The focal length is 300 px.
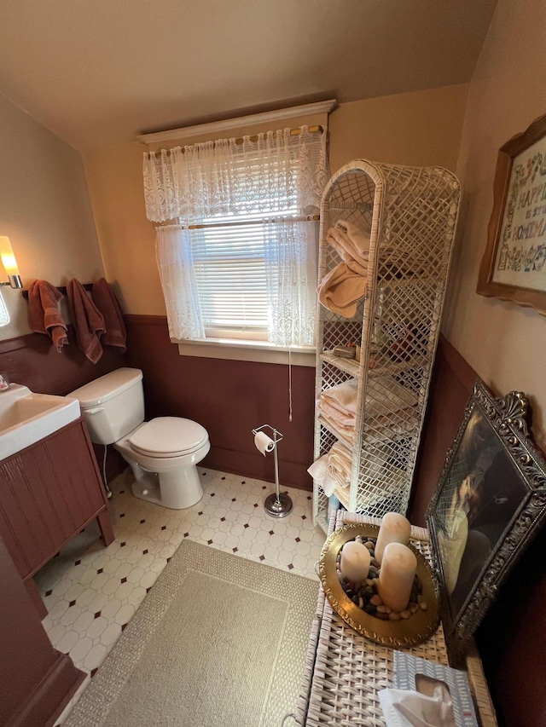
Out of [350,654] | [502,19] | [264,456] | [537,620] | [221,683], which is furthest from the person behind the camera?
[264,456]

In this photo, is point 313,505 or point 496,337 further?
point 313,505

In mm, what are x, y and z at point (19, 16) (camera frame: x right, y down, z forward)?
(-903, -1235, 1064)

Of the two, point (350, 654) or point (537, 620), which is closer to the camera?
point (537, 620)

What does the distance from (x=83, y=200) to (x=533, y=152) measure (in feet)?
6.98

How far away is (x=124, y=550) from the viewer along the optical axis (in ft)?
5.43

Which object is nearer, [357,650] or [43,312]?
[357,650]

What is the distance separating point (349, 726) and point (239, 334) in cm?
157

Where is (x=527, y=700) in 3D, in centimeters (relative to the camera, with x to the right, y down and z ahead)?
(44, 58, 51)

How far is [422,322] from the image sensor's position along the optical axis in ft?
3.62

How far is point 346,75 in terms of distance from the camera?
1.18 metres

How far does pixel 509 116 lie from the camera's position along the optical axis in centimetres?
78

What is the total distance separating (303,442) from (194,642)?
3.48ft

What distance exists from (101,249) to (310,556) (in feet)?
7.26

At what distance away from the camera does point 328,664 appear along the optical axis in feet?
2.21

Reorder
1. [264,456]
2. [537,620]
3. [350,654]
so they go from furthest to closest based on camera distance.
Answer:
[264,456]
[350,654]
[537,620]

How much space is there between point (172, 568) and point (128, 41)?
2315 mm

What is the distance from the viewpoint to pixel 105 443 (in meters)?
1.78

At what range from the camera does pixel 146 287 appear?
75.5 inches

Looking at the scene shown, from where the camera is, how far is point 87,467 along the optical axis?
4.98ft

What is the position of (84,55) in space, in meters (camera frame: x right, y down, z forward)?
(-0.76, -1.24, 1.20)

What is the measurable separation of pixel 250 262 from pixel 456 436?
4.21 feet

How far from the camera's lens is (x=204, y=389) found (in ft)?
6.61
